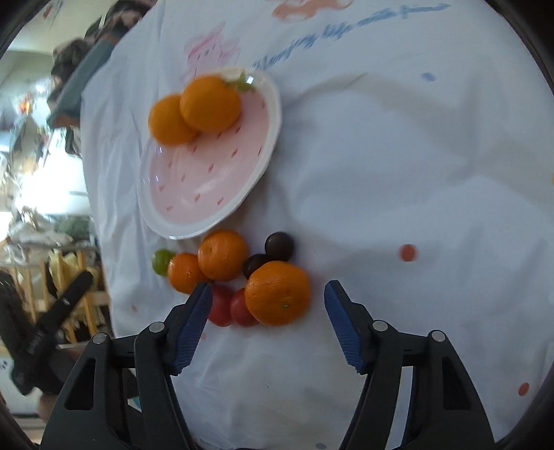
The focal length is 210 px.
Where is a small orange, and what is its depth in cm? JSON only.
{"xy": [277, 293], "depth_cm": 12.6}
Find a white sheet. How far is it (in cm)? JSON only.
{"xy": [431, 152], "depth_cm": 10.1}
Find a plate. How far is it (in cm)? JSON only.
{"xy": [191, 186], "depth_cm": 22.0}
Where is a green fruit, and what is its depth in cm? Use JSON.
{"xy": [162, 257], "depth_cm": 20.7}
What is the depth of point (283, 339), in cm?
14.8
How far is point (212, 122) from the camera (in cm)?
17.5
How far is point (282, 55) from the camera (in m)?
0.16
